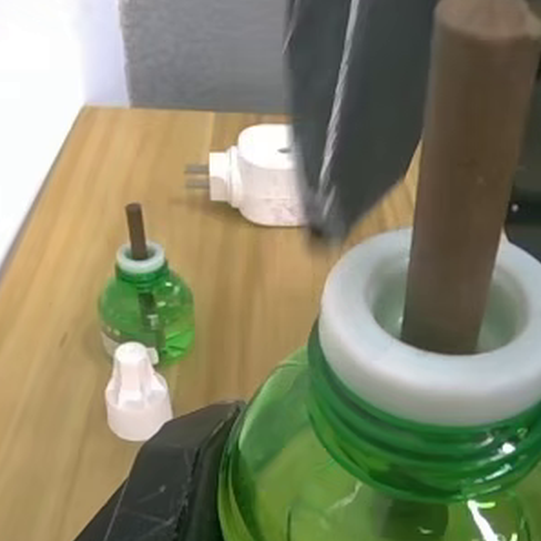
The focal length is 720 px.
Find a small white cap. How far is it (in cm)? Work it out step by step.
Location: (141, 410)
Edges: (106, 392), (168, 392)
Size in pixels = 168 - 106 = 62 px
Actual size ≈ 2.4 cm
Distance from the camera = focal length · actual size / size in pixels = 720 · 2.4 / 62 = 27.9 cm
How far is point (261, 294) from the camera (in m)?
0.378
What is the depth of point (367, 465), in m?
0.066
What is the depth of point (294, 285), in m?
0.386
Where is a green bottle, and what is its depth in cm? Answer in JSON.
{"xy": [416, 510], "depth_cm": 6.7}
